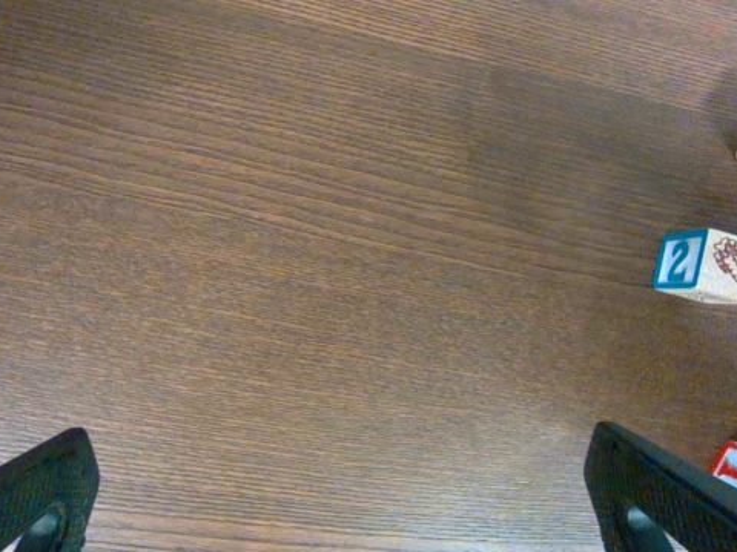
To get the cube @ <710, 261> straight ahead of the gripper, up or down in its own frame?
down

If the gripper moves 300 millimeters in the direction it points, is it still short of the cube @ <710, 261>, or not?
no

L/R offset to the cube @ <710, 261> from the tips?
right 171 millimeters

